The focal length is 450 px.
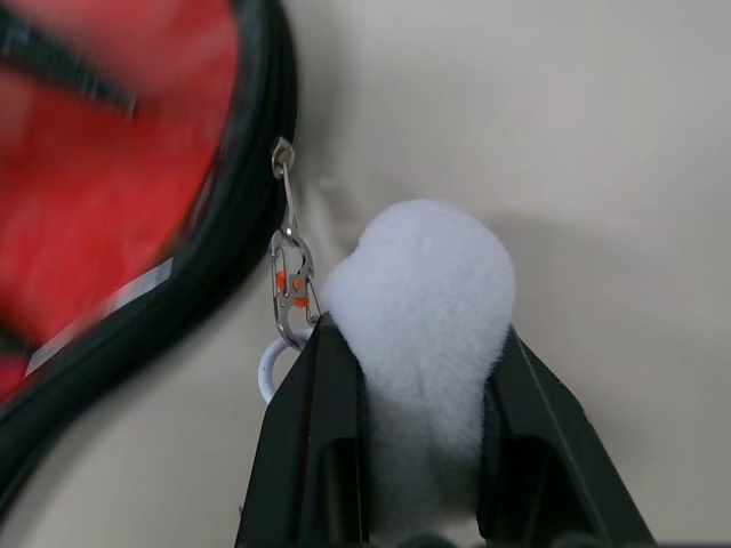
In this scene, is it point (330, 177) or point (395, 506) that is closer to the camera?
point (395, 506)

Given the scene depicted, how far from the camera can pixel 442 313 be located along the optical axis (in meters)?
0.07

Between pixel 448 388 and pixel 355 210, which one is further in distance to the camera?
pixel 355 210

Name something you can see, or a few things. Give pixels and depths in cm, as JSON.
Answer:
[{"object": "white fluffy ball", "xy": [425, 296], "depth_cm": 6.7}]

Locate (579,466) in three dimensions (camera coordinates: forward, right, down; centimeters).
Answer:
(5.7, 2.8, 2.5)

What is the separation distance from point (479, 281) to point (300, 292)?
5.1cm

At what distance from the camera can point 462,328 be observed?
0.07 meters

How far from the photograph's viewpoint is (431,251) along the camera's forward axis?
0.229 ft

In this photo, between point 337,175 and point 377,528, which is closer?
point 377,528

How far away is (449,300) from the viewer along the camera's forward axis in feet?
0.22

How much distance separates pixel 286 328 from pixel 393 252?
41 millimetres

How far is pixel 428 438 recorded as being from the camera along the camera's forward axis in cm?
6.4

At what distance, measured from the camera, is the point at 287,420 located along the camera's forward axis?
0.06 metres

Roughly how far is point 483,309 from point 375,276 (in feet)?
0.06

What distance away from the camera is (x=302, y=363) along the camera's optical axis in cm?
7.2

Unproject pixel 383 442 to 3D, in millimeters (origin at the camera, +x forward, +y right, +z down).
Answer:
(65, 4, 24)

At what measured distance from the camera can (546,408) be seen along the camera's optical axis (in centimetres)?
6.0

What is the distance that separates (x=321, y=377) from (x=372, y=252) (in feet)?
0.07
